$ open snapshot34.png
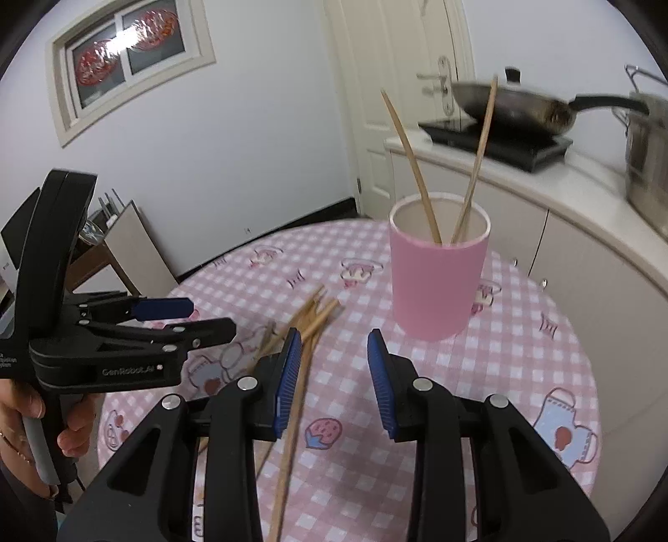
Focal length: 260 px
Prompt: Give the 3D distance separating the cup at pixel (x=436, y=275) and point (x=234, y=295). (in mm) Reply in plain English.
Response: That's roughly 255 mm.

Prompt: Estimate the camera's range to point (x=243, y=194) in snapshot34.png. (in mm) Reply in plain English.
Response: The camera is 1476 mm from point (x=243, y=194) in snapshot34.png.

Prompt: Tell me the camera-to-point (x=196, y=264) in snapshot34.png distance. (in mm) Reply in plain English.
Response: Somewhere near 1550 mm.

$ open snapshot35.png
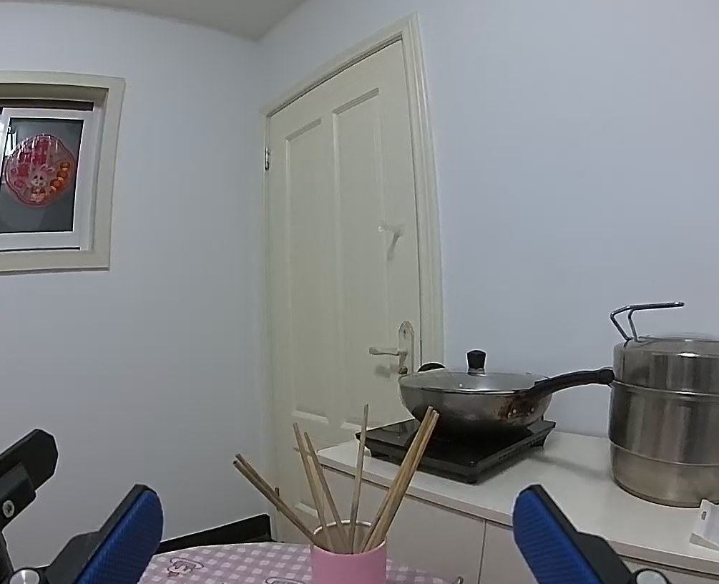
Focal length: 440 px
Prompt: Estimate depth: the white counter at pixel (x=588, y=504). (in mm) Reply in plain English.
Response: Looks like 529 mm.

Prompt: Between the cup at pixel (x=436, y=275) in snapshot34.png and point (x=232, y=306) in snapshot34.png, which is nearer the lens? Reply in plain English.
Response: The nearer one is the cup at pixel (x=436, y=275) in snapshot34.png.

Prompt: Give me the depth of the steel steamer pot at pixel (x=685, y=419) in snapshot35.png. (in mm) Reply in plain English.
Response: Roughly 478 mm.

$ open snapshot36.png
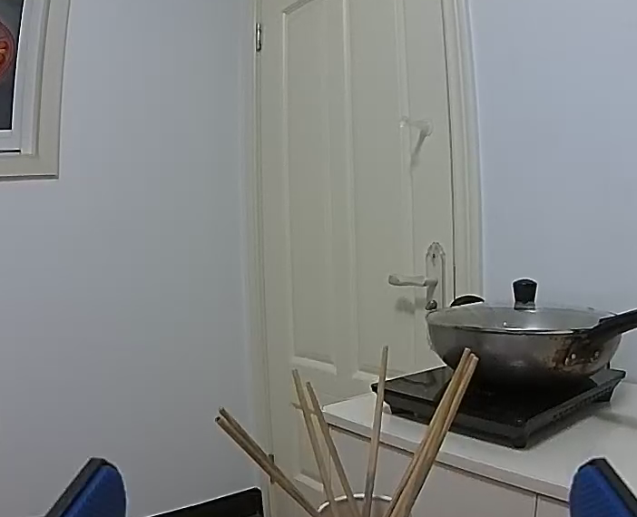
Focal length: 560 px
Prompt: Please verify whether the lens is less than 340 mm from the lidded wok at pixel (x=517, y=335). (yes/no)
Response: No

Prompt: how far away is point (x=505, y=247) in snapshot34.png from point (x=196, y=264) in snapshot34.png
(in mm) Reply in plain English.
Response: They're about 1685 mm apart.

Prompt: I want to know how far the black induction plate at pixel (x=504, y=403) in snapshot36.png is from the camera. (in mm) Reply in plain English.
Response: 723 mm, roughly.

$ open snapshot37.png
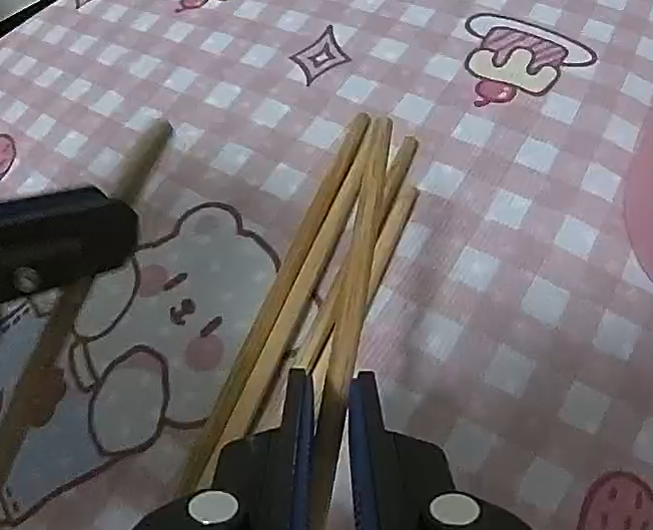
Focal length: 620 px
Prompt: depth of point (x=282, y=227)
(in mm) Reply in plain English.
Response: I'd estimate 204 mm.

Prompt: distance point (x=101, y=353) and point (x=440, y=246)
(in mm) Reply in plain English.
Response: ~114 mm

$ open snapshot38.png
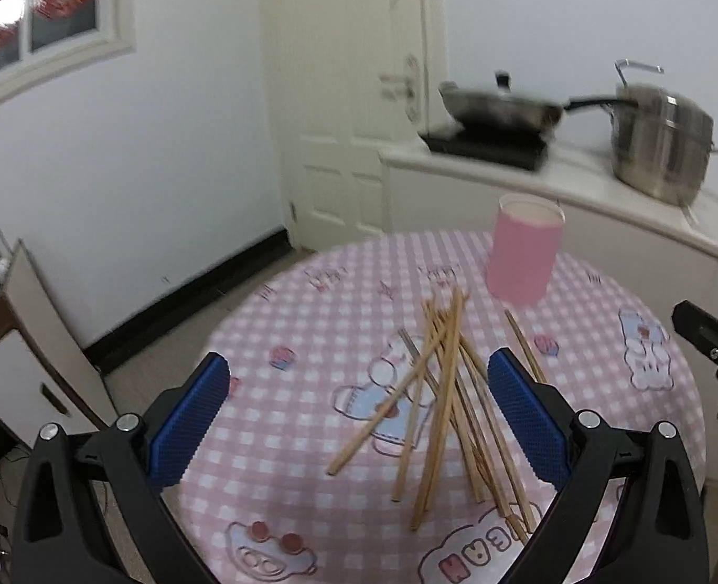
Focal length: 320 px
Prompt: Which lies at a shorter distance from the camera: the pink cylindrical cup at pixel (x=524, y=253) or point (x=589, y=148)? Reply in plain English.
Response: It's the pink cylindrical cup at pixel (x=524, y=253).

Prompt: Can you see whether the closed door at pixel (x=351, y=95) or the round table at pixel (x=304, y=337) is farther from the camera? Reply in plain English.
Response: The closed door is further away.

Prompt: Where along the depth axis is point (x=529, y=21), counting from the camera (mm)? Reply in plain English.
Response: I'd estimate 616 mm.

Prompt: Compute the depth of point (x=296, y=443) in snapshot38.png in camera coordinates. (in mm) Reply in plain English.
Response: I'd say 245 mm.

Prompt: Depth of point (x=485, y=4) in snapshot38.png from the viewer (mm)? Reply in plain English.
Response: It's 658 mm away.

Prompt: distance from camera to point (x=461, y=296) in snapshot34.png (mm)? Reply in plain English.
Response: I'd say 186 mm.

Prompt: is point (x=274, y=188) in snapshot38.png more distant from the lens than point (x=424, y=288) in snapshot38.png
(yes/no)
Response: Yes

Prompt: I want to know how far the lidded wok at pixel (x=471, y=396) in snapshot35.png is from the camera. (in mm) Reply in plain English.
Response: Its depth is about 732 mm.

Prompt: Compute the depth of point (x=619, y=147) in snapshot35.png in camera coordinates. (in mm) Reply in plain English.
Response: 870 mm or so.

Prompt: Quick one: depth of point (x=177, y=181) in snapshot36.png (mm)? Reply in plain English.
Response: Roughly 1859 mm.

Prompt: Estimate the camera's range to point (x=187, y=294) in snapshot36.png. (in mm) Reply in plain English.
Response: Around 1878 mm.

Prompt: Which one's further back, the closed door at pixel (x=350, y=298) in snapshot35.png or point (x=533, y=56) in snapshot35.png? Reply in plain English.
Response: The closed door at pixel (x=350, y=298) in snapshot35.png is more distant.

